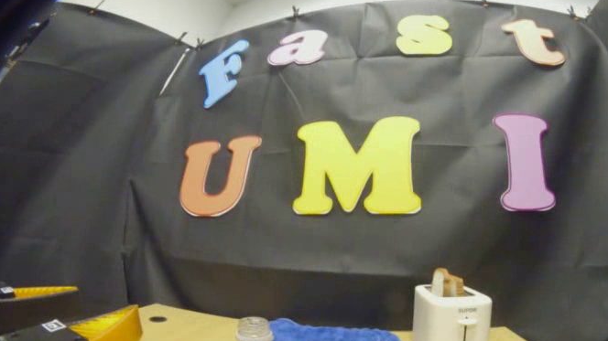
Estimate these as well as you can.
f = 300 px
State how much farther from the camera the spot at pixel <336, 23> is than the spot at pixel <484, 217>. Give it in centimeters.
49.9 cm
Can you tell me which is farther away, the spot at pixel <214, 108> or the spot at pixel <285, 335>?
the spot at pixel <214, 108>
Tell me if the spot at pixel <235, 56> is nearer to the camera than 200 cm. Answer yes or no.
yes
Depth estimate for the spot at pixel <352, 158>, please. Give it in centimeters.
81.7 cm
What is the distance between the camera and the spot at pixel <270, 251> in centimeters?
81.3 cm
